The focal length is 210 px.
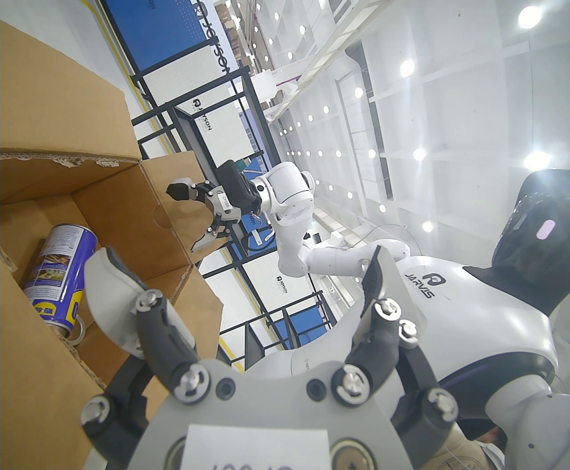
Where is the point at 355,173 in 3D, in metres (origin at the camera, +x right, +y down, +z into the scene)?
(2.211, -1.732, 5.630)

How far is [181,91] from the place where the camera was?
255.5 cm

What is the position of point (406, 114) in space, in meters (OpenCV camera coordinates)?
(2.623, -2.428, 4.012)

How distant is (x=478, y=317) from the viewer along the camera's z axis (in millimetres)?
304

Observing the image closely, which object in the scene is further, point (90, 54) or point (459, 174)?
point (459, 174)

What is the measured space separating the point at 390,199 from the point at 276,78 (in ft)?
13.371

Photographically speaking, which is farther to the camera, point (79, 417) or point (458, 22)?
point (458, 22)

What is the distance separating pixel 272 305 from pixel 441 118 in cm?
451.7

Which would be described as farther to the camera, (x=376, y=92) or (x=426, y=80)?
(x=376, y=92)

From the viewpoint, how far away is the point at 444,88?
3.331 metres

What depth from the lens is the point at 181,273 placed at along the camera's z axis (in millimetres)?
429

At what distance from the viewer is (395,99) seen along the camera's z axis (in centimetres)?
405.0

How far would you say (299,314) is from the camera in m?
3.800

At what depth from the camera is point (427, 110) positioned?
3.713 m

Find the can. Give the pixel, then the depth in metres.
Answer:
[55, 272], 0.255 metres

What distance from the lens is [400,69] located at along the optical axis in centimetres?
371.7

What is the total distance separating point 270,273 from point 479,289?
3.361 m

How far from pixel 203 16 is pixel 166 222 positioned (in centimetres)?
320.6

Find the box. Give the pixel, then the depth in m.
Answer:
(66, 111), 0.226 m
